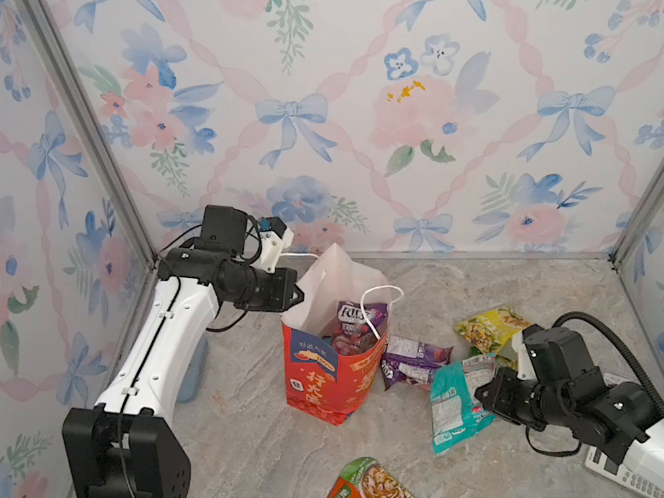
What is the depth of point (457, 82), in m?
0.943
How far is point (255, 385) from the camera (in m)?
1.004
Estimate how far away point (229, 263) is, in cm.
61.3
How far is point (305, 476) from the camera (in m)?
0.885
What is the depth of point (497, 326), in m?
1.053
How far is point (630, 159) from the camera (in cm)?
106.2
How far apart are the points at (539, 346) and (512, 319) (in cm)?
47.2
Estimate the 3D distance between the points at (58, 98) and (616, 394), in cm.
103.2
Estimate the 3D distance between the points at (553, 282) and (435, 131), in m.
0.467
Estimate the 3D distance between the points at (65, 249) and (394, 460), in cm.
73.7
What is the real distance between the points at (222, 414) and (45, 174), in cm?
53.6
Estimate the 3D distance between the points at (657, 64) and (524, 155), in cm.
27.4
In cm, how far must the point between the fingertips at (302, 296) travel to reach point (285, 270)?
11.2
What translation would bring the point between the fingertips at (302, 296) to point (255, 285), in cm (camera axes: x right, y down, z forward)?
-5.3, -1.2, -13.0
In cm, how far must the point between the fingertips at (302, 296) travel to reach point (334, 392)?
18.3
